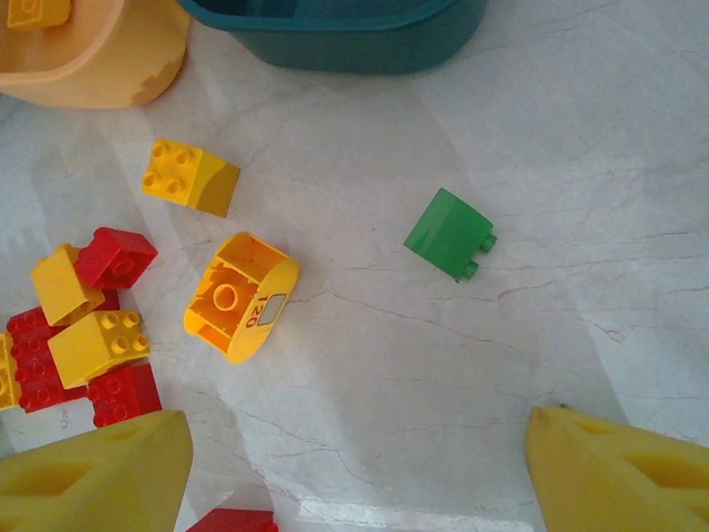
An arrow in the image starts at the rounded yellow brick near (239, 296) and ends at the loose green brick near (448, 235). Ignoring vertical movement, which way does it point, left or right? right
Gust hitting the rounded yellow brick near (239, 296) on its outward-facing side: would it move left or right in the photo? right
